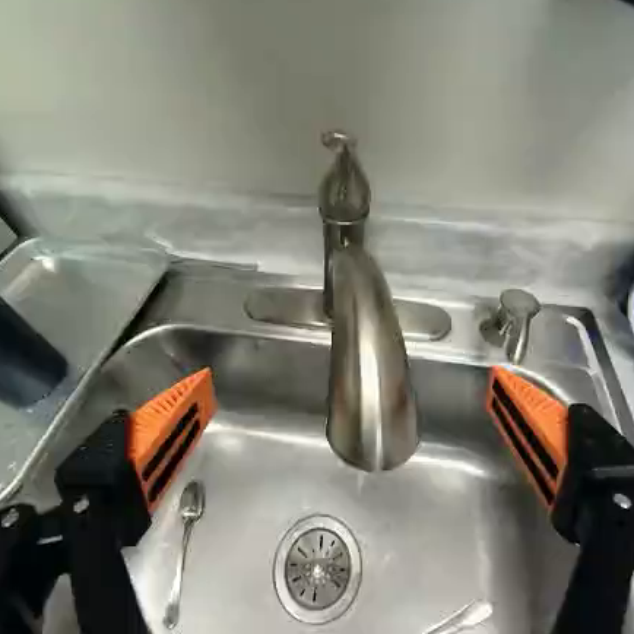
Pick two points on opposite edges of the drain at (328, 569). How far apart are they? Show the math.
Actual size ~ 11.4 cm
Edges: (273, 569), (361, 569)
Size in the image = 361 - 273 = 88 px
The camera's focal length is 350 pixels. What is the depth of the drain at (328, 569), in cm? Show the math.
Depth = focal length * actual size / size in the image = 350 * 11.4 / 88 = 45.3 cm
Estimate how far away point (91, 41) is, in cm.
34.4
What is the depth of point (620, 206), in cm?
39.9
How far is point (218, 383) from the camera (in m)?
0.52
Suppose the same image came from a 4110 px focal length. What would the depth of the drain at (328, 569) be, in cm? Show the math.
Depth = focal length * actual size / size in the image = 4110 * 11.4 / 88 = 532.4 cm
